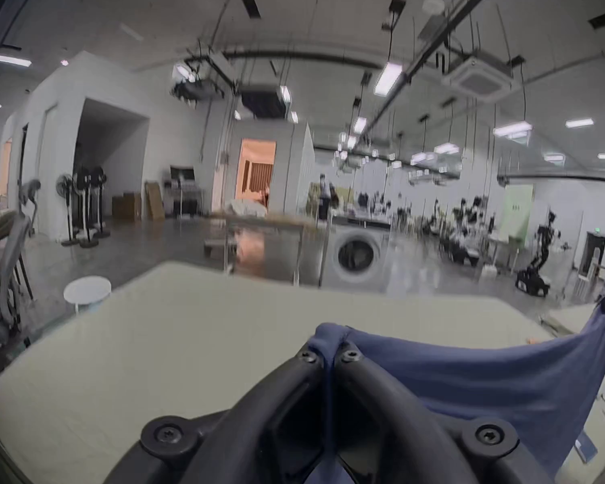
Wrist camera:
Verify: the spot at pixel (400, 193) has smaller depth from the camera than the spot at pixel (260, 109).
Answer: No.
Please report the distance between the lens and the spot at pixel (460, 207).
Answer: About 5.08 meters.
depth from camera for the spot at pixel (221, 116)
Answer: About 5.89 meters.
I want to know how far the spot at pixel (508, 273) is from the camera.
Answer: About 3.90 meters.
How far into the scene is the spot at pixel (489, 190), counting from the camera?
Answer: About 5.59 meters.
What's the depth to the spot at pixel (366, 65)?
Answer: About 3.63 meters.
